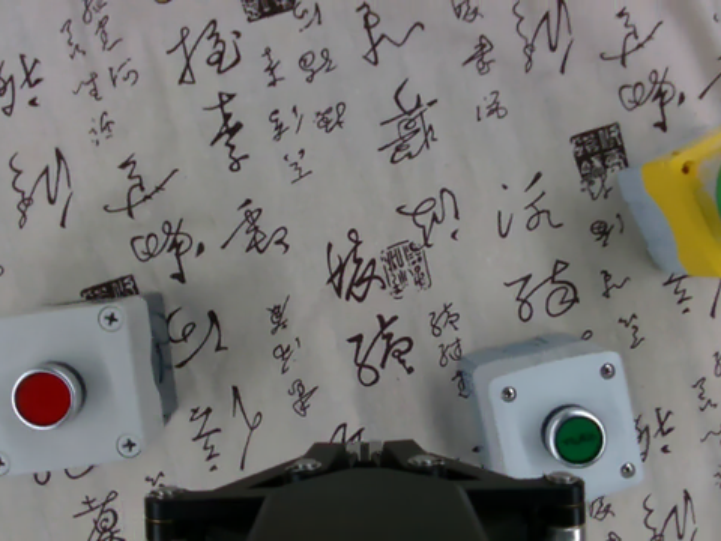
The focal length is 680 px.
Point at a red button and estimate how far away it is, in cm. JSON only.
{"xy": [41, 395], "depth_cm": 29.9}
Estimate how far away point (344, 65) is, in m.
0.392
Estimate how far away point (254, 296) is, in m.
0.395
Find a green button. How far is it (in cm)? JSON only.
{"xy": [579, 438], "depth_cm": 33.3}
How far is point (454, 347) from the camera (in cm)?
40.8
